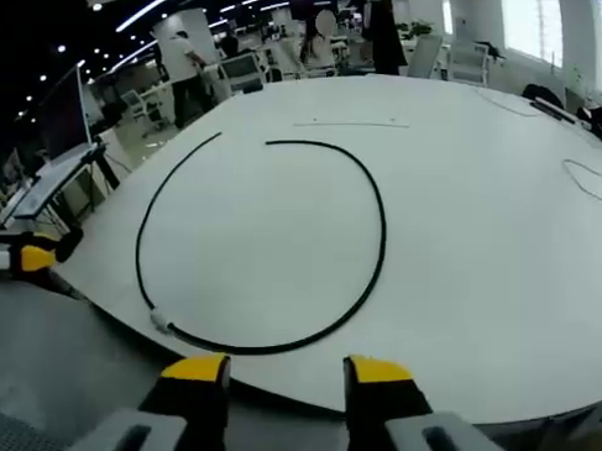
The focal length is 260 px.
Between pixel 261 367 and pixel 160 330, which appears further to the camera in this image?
pixel 160 330

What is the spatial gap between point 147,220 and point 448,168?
1.843ft

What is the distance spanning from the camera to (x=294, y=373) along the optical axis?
8.17 inches

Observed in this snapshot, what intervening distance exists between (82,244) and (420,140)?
2.568ft

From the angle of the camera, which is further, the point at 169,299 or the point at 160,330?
the point at 169,299

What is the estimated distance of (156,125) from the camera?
417.8 cm

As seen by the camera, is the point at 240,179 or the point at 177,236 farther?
the point at 240,179

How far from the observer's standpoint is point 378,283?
26.4 cm

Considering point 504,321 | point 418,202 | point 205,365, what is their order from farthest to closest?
point 418,202
point 504,321
point 205,365

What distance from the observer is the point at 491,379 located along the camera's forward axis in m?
0.158

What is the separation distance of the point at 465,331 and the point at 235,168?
48.0 centimetres

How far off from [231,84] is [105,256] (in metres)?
3.086

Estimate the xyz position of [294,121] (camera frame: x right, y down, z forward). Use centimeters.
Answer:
(-1.4, -27.7, 65.7)

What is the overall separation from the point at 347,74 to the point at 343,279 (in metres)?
2.519

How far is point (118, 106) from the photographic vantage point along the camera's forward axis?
3.957 m

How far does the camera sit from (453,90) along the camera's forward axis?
2.514ft

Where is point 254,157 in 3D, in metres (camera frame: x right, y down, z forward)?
(-0.098, -0.145, 0.535)

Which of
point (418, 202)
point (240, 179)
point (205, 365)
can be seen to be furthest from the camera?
point (240, 179)

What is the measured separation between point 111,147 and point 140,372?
2258 mm

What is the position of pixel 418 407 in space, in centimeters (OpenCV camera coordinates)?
(3.9, 5.7, 6.2)

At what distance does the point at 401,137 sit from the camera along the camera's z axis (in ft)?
1.643

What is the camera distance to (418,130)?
1.707 feet

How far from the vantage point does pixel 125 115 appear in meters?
4.038
